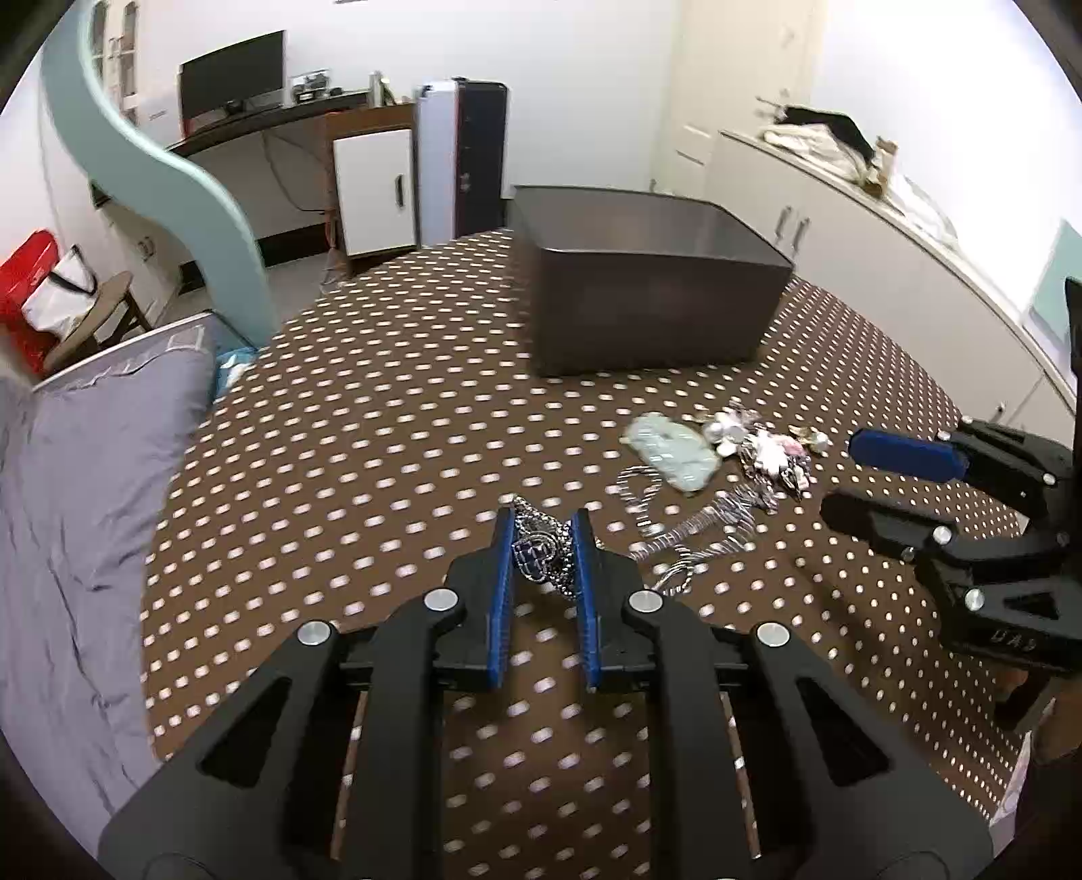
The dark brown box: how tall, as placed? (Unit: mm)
66 mm
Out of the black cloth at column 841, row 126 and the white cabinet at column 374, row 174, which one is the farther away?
The white cabinet
